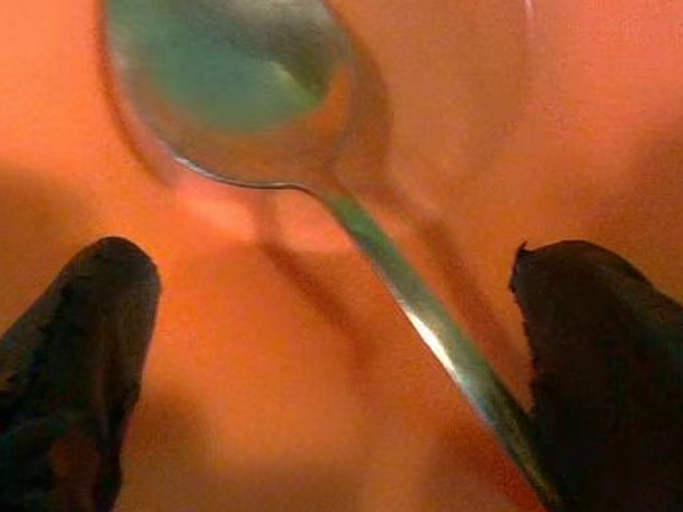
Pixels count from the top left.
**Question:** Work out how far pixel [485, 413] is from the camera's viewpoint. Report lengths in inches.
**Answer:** 3.7 in or so.

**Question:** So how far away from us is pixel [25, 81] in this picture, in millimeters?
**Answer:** I'd estimate 105 mm.

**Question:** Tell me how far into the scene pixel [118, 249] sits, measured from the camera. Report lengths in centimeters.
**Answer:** 8.7 cm from the camera.

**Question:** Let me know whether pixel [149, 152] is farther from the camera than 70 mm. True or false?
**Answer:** True.

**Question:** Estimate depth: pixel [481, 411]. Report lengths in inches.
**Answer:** Estimated at 3.7 in.

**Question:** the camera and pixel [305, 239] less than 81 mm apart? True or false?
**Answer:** False.

